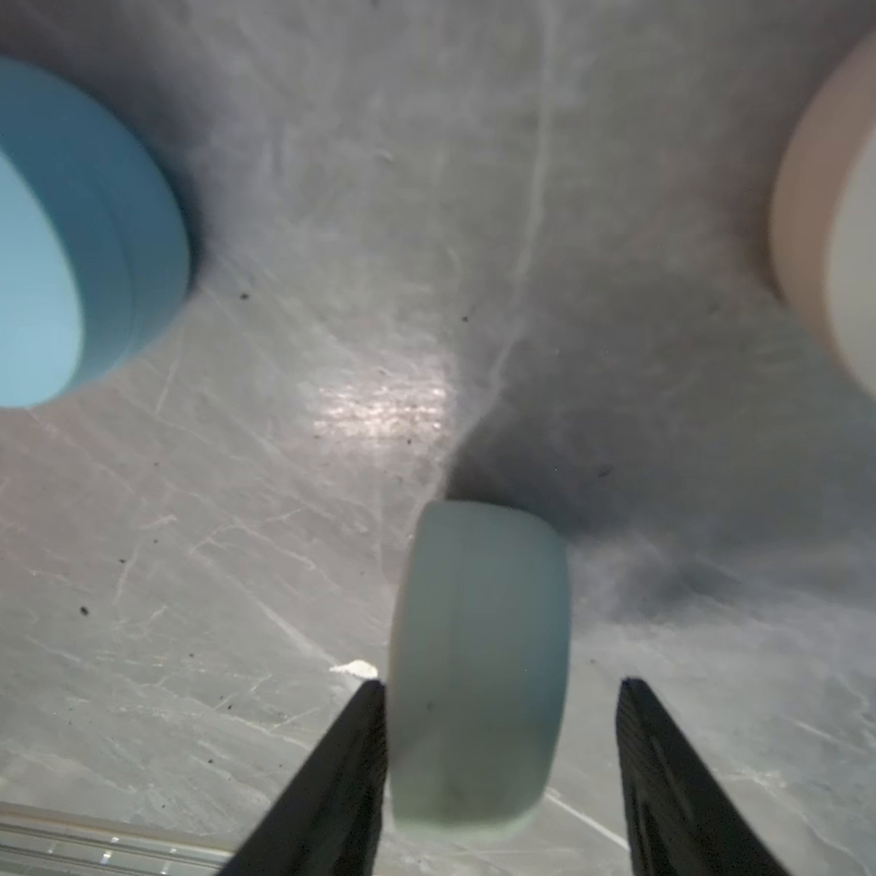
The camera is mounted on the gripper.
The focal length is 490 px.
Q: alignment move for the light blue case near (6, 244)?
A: 2.2 inches to the left and 3.1 inches up
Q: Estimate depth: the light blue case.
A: 2.2 inches
